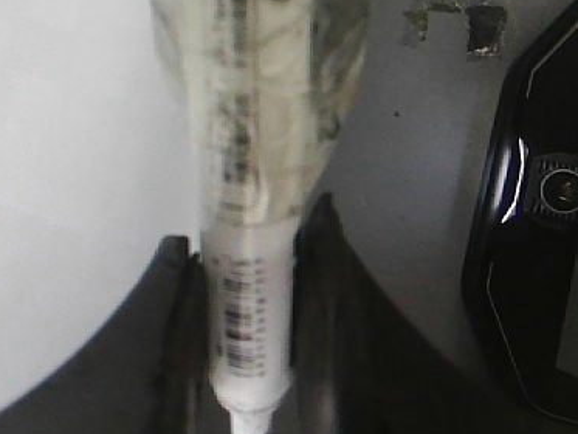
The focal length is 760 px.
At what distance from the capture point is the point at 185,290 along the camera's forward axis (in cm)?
10.6

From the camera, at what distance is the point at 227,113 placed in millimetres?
104

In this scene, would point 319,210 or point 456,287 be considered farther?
point 456,287

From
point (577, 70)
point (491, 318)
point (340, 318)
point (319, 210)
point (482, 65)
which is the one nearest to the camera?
point (340, 318)

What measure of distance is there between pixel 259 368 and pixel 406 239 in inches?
37.12

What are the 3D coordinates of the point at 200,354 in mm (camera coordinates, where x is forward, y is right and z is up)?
(118, -13, -21)

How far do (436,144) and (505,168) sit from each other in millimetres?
111

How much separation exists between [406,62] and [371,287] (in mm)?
975

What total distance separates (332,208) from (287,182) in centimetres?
1.3

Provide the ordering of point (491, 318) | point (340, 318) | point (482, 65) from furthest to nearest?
point (482, 65), point (491, 318), point (340, 318)

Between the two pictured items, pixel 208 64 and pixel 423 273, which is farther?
pixel 423 273

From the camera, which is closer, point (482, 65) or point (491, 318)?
point (491, 318)

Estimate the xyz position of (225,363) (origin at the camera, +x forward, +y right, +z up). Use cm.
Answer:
(12.6, -1.0, -2.3)

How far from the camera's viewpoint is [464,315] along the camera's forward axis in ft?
3.445

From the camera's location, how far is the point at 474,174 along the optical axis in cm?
103.7

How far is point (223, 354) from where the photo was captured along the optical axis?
12.5 centimetres

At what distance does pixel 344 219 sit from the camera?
1064 millimetres

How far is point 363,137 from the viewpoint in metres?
1.053

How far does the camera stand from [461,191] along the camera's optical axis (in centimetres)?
104.1

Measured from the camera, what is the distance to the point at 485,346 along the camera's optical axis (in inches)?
40.56

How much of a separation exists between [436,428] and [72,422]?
3.4 cm

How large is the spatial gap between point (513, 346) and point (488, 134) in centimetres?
28.0

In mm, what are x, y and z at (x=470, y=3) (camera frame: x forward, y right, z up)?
(1024, 248, 290)
